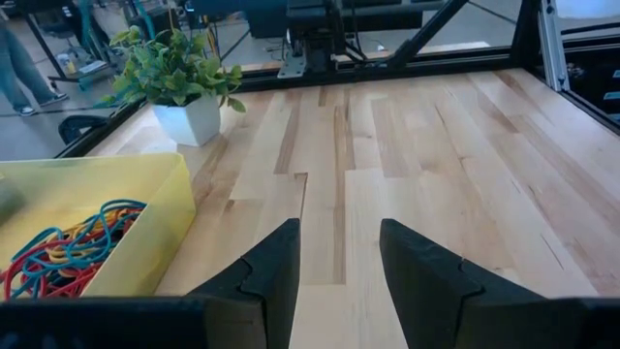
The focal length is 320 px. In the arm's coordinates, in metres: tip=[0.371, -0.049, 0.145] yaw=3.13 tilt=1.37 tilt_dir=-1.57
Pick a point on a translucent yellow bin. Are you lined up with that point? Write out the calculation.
Translucent yellow bin: pixel (54, 190)
Where the gripper would land if lowered straight down: below the image
Error right in the image ≈ -0.320 m
Error up in the image ≈ 0.216 m
Image right, in the arm's axes = (cos(yaw), sin(yaw)) = (cos(3.13), sin(3.13)) = (-1.000, 0.012)
Image up, in the arm's axes = (-sin(yaw), cos(yaw)) = (-0.012, -1.000)
Move = error right × image right + error up × image up = -0.320 × (-1.000, 0.012) + 0.216 × (-0.012, -1.000) = (0.317, -0.220) m
Goal = tip + move = (0.371, -0.049) + (0.317, -0.220) = (0.688, -0.269) m
Distance to move = √(0.317² + (-0.220)²) = 0.386 m
Lined up (within 0.02 m)? 0.386 ≥ 0.02, so no
